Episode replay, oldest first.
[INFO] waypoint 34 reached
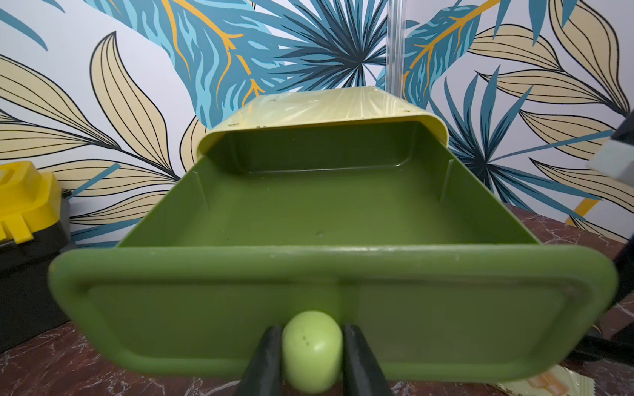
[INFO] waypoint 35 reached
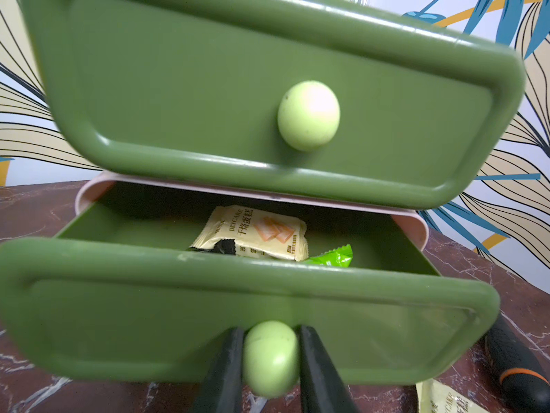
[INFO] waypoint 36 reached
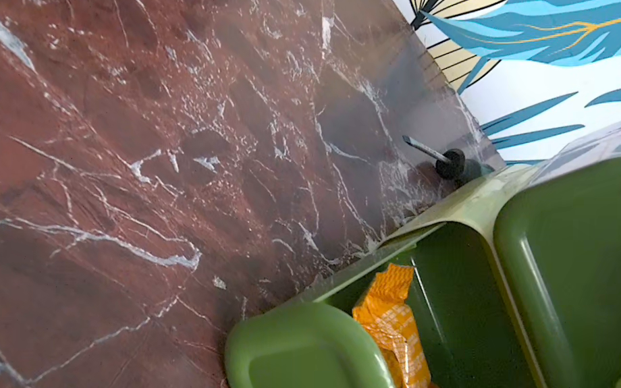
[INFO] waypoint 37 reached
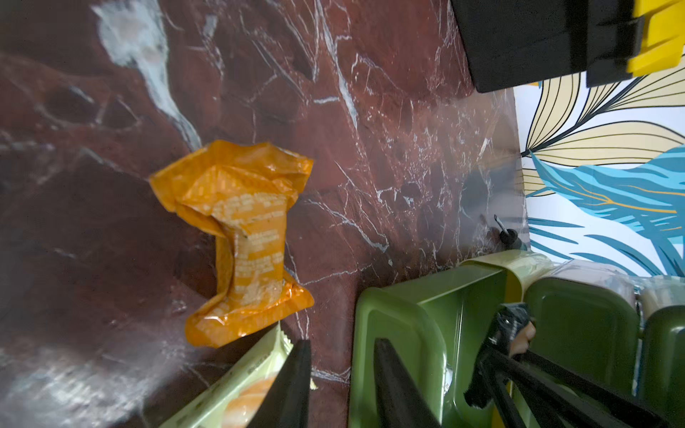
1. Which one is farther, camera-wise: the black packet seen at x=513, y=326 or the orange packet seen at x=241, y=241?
the black packet
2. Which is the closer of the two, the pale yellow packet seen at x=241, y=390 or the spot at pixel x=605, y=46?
the pale yellow packet seen at x=241, y=390
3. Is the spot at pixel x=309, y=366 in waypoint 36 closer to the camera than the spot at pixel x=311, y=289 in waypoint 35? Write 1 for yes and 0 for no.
0
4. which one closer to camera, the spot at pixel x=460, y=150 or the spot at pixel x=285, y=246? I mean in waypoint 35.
the spot at pixel x=460, y=150
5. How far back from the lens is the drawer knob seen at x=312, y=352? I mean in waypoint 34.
~8.1 cm
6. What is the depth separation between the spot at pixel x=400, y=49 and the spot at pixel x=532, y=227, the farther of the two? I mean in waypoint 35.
~32.7 cm
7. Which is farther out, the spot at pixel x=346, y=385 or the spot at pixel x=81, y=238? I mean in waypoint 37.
the spot at pixel x=346, y=385
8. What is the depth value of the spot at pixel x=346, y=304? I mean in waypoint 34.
~9.2 cm
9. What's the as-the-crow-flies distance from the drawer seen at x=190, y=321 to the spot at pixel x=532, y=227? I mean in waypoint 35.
~58.0 cm
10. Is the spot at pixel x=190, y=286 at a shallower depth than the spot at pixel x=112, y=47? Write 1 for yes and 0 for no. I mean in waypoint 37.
0
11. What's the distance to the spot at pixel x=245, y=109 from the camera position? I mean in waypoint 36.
~26.4 cm
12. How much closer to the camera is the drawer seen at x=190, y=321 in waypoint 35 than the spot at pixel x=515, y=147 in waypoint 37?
35.9 cm
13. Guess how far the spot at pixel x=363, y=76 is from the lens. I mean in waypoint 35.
~8.8 cm
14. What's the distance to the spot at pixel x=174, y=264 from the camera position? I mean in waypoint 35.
~7.5 cm
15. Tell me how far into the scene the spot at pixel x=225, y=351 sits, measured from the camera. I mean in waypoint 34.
~10.7 cm
